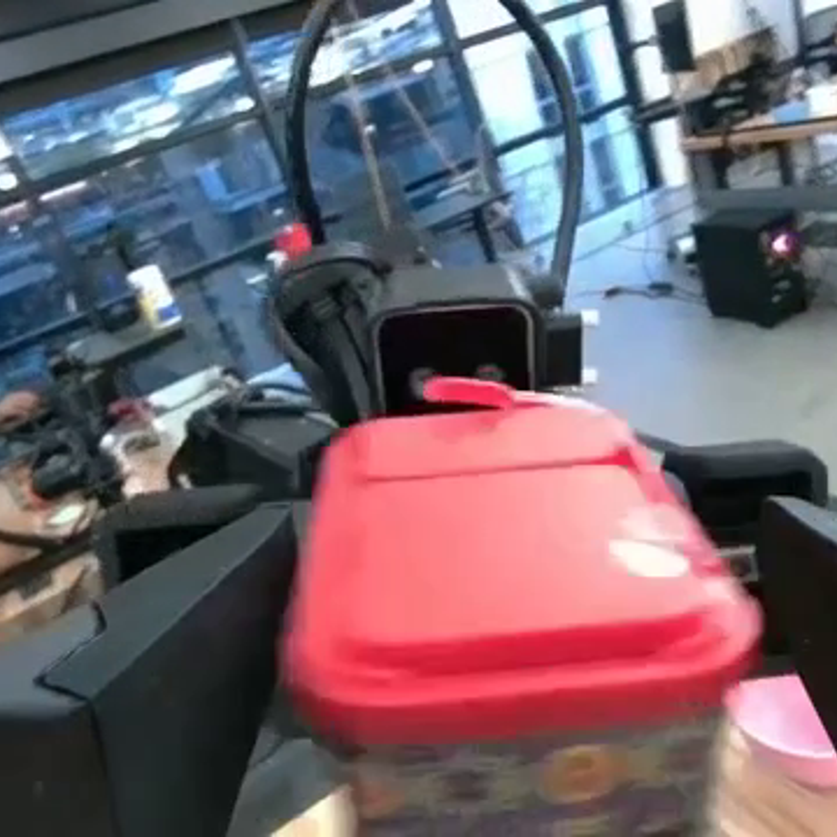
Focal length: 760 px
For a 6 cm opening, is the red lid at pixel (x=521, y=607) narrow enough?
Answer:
Yes.
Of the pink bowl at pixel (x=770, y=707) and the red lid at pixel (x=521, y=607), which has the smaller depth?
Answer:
The red lid.
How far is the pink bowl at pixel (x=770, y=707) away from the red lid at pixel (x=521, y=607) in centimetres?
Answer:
65.7 cm.
